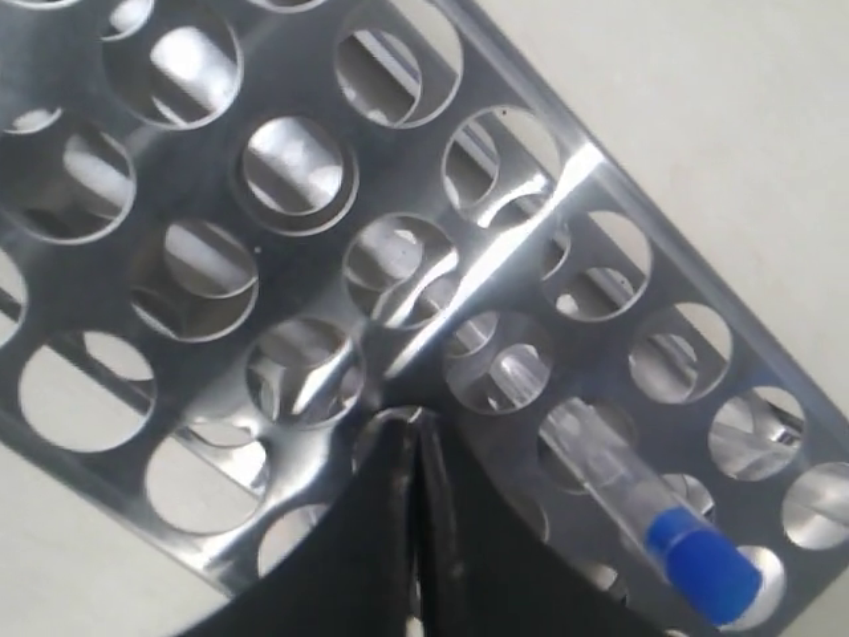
Give me the width of the blue cap, please. Answer in cm. Format: JSON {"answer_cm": 1.1}
